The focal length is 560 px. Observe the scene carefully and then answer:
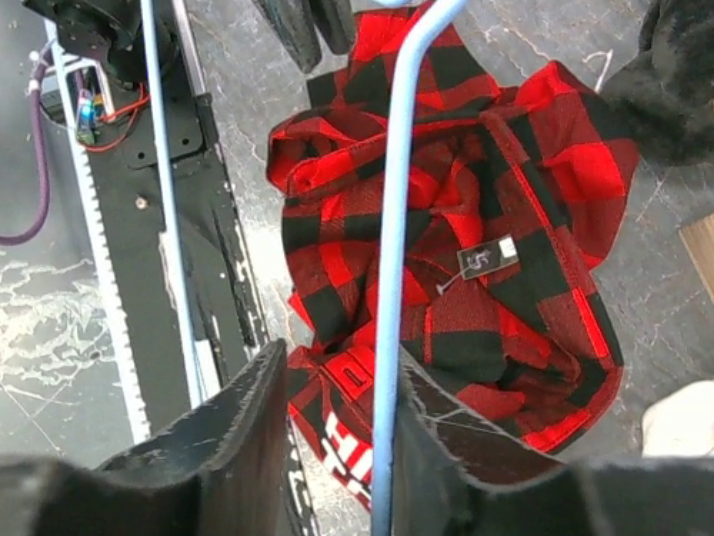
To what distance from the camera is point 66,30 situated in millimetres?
375

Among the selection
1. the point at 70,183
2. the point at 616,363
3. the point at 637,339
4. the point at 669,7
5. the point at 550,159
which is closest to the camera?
the point at 616,363

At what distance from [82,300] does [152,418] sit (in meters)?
0.116

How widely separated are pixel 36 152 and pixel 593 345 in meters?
0.471

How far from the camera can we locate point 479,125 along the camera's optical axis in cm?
32.6

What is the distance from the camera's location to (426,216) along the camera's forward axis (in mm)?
332

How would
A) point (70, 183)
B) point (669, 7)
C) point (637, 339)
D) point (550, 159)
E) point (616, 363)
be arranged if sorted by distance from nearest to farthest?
point (616, 363), point (550, 159), point (669, 7), point (637, 339), point (70, 183)

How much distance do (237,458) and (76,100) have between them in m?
0.507

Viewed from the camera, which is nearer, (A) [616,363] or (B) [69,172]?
(A) [616,363]

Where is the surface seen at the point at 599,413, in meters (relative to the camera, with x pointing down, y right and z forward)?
(0.074, 0.123, 0.282)

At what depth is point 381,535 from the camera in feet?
0.368

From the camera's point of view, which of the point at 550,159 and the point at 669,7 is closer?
the point at 550,159

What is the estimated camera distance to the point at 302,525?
42.3cm

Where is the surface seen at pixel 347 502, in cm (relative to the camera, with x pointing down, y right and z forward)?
(18.2, -0.7, 42.4)

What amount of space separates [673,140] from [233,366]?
0.368 metres

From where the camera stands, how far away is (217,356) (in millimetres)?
447

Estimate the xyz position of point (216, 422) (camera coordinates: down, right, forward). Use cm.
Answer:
(2.5, -2.3, 9.0)

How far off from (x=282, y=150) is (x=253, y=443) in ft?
1.108

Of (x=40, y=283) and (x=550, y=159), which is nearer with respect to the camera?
(x=550, y=159)

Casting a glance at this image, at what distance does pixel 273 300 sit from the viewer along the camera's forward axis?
453mm

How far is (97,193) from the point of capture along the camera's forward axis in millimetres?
474

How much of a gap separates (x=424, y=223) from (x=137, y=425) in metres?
0.287

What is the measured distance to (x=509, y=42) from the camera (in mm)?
474
